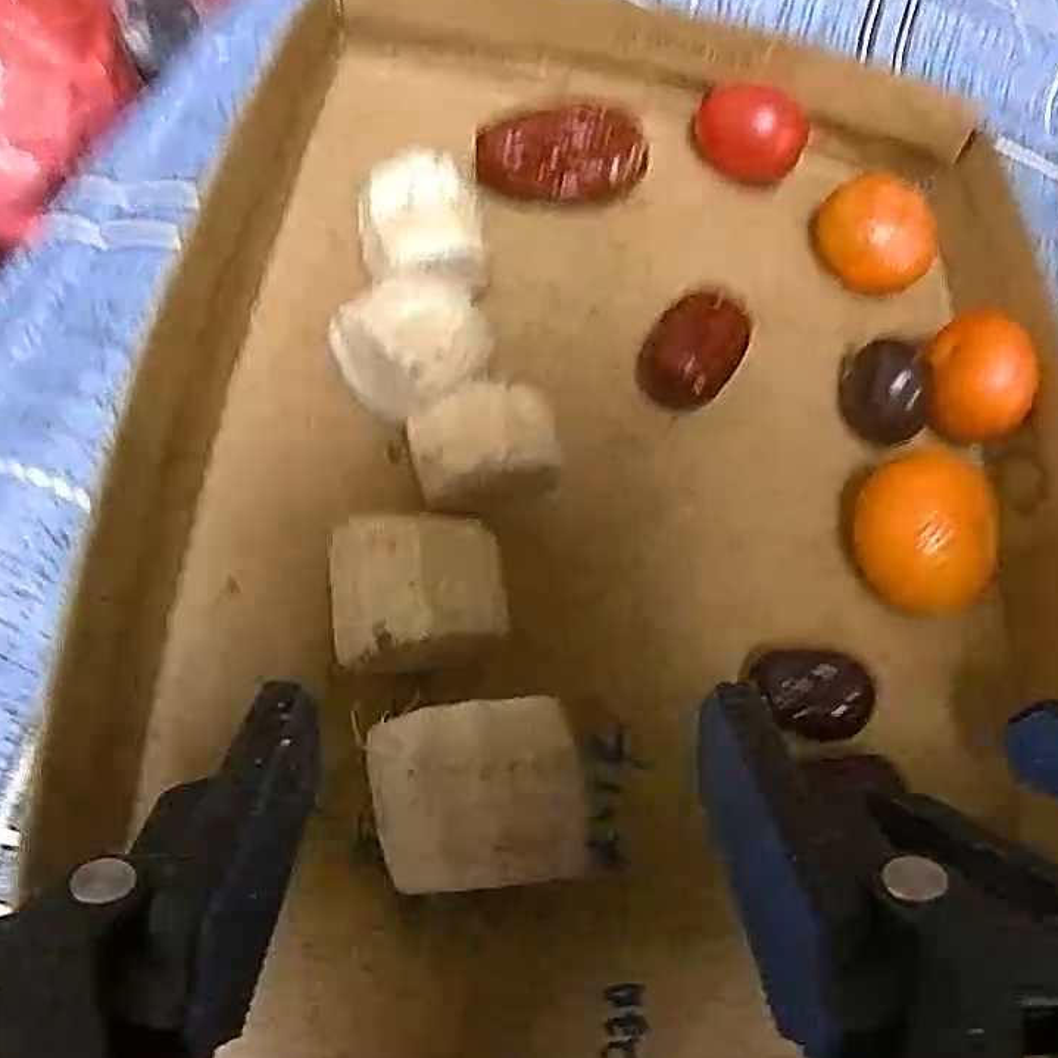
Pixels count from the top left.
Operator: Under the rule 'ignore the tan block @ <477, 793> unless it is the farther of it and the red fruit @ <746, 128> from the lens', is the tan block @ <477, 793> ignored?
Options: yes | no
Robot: yes
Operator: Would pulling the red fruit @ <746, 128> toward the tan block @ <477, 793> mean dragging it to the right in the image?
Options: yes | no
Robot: no
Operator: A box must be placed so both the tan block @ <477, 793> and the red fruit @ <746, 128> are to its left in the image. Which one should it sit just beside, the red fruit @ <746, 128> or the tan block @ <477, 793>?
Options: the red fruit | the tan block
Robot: the red fruit
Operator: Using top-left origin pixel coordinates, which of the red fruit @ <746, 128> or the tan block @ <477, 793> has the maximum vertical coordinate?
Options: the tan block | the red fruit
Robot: the tan block
